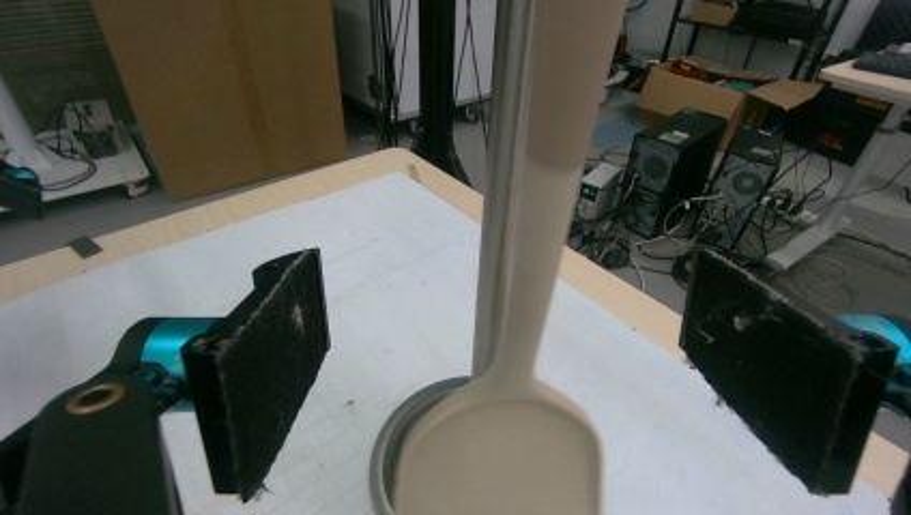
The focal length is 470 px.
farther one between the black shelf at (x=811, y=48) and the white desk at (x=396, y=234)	The black shelf
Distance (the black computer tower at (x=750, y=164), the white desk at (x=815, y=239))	0.386 metres
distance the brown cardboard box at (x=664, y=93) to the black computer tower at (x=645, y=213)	1.085 metres
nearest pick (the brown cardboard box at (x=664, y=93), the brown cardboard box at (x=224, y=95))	The brown cardboard box at (x=224, y=95)
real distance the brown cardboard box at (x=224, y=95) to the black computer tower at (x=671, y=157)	1.556 metres
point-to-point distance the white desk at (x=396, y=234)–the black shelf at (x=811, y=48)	2.778 metres
